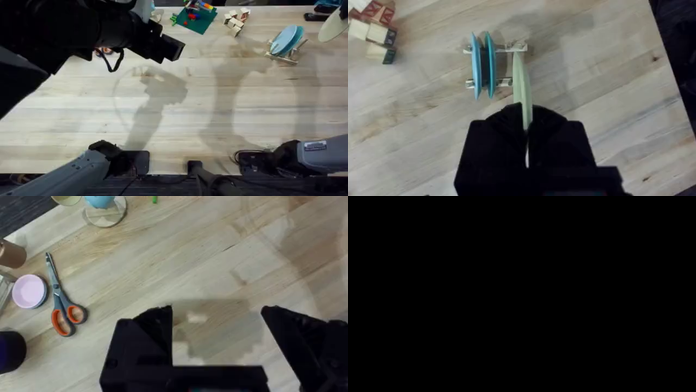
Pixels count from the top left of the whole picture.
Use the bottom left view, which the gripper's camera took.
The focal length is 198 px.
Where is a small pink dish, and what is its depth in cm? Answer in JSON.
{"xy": [29, 291], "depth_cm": 46.7}
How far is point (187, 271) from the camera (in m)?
0.441
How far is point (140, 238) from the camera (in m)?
0.465
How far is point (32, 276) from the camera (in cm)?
46.5
